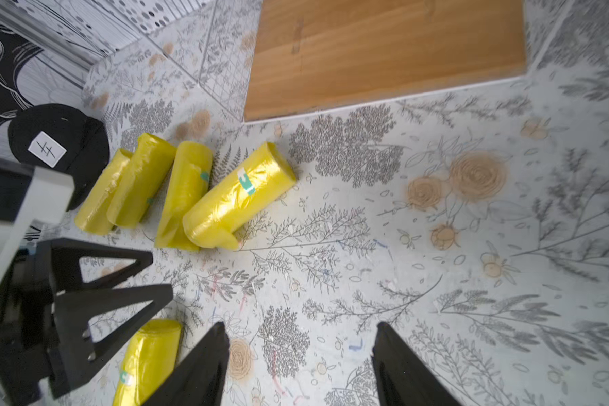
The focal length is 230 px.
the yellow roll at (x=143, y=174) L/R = left
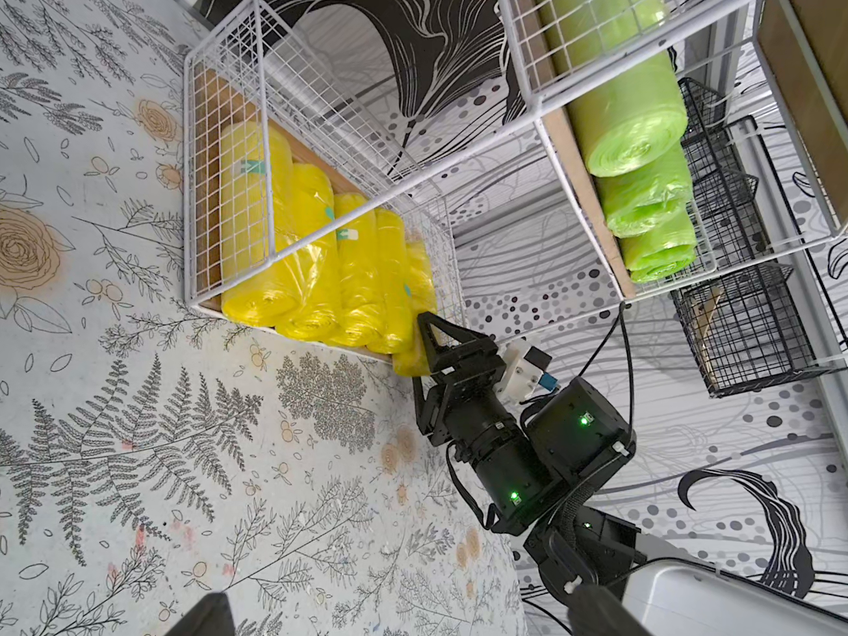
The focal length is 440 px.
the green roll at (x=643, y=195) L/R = right
